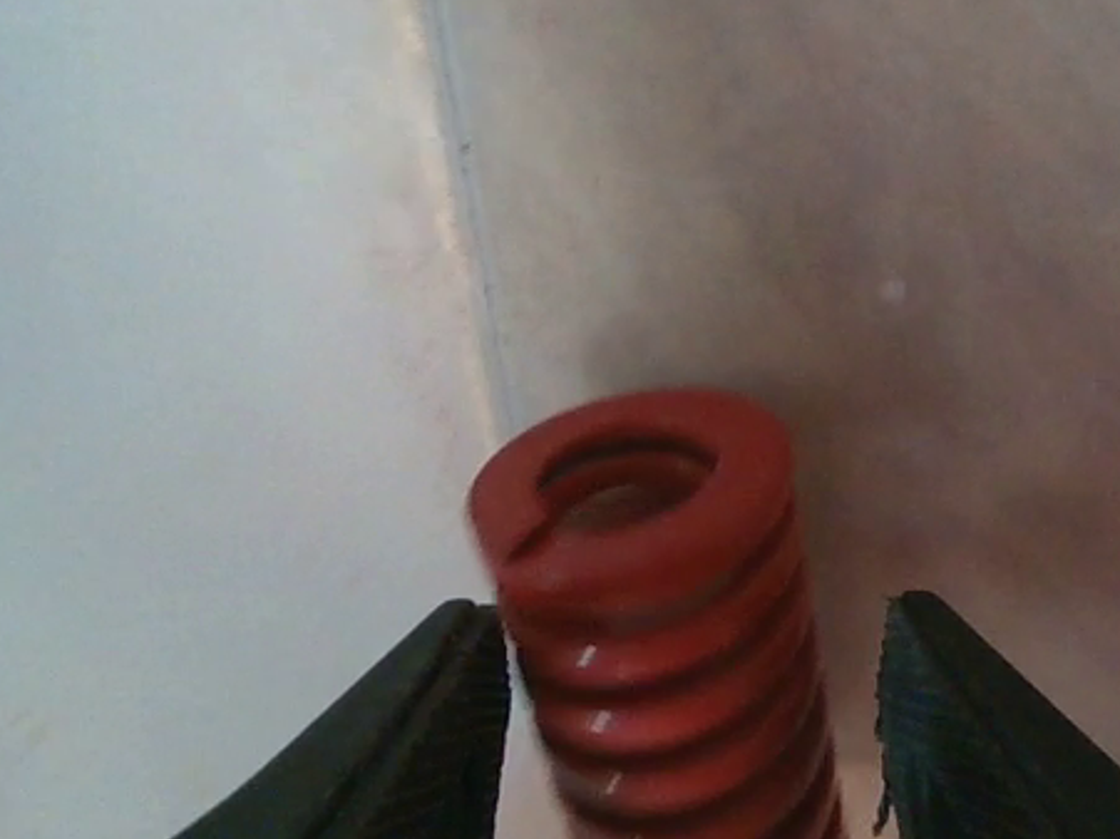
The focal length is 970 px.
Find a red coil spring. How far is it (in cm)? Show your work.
Position in the image: (636, 529)
Edge pixels: (525, 681), (812, 640)
Span in the image = √((812 − 525)² + (681 − 640)²) = 290 px
Real span ≈ 2.6 cm
Distance = focal length × real span ÷ span in the image = 970 × 2.6 ÷ 290 = 8.7 cm
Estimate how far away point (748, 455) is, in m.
0.084
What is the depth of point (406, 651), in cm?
7.8
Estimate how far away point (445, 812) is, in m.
0.078
